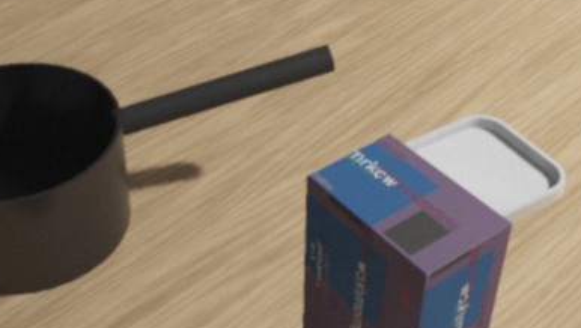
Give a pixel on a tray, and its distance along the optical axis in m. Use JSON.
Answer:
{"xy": [494, 164], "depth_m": 0.822}

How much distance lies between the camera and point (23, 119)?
31.63 inches

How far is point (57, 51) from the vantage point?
0.95m

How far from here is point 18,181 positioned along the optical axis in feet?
2.62

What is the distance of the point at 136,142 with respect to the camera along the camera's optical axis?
84.6cm

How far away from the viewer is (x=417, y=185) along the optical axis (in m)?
0.54

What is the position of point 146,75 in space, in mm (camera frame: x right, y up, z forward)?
(-139, 85, 922)

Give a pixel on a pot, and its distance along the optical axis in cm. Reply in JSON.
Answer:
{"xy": [36, 151], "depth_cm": 82.6}

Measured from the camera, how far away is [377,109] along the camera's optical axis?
34.82 inches

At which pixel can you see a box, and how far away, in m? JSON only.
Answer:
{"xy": [398, 294], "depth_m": 0.517}

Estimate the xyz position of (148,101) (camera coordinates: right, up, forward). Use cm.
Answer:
(-10.9, 4.8, 72.7)

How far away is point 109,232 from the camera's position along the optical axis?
0.73 metres

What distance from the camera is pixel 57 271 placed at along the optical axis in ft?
2.31
